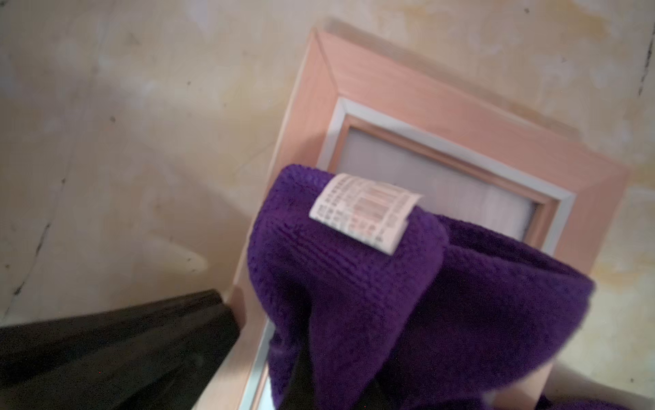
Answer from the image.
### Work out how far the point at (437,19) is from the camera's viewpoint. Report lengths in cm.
About 10.7 centimetres.

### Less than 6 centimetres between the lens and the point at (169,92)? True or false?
False

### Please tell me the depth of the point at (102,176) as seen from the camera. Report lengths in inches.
It's about 4.2 inches away.

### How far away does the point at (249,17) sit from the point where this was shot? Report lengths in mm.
The point at (249,17) sits about 103 millimetres away.

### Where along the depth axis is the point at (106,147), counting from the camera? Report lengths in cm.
The camera is 10.5 centimetres from the point at (106,147).

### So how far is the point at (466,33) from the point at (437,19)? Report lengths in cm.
That's roughly 1.5 centimetres.

